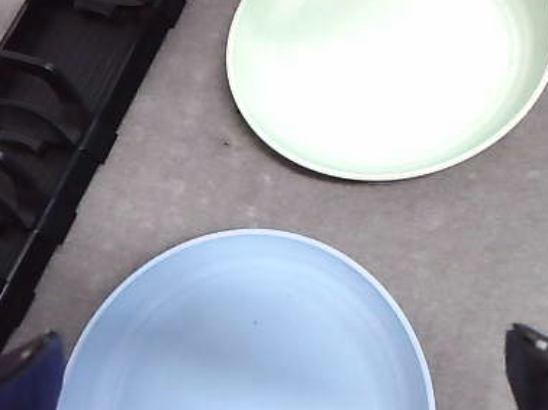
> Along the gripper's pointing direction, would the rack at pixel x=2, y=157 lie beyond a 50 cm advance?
nope
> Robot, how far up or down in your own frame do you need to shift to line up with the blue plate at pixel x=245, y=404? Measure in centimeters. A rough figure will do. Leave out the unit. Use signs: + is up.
-15
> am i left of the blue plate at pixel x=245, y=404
nope
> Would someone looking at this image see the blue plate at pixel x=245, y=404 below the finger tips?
yep
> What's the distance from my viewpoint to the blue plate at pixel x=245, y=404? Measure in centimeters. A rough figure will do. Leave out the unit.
36
